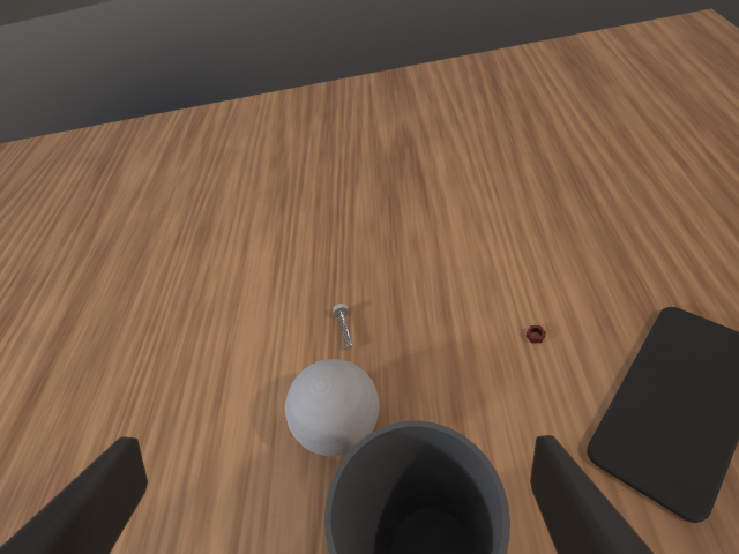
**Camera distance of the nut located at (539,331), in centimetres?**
36.9 cm.

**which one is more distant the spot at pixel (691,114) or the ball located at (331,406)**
The spot at pixel (691,114).

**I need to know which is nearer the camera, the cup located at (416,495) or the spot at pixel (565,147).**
The cup located at (416,495).

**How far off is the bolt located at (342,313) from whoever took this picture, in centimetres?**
40.9 cm.

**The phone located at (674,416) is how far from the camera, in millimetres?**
305 mm.

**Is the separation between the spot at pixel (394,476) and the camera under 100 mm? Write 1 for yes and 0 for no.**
0

